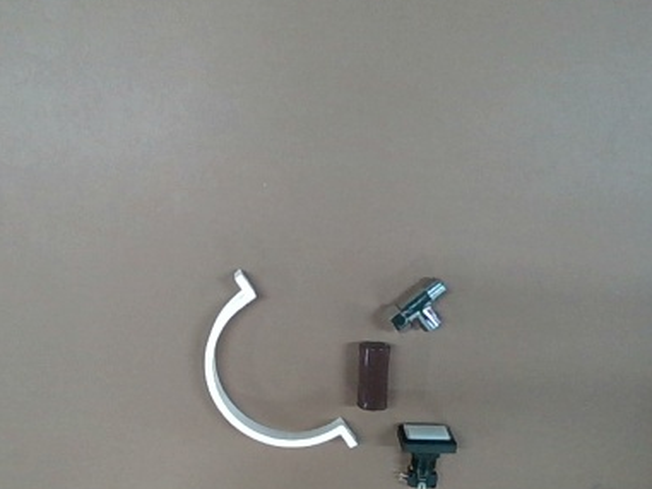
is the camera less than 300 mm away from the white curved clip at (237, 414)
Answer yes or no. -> no
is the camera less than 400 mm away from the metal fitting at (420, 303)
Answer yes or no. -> no
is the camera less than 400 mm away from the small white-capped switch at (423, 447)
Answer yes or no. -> no
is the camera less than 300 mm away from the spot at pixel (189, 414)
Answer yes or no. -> no
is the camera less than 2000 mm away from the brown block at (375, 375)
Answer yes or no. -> yes
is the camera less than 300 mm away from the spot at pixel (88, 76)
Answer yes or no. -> no
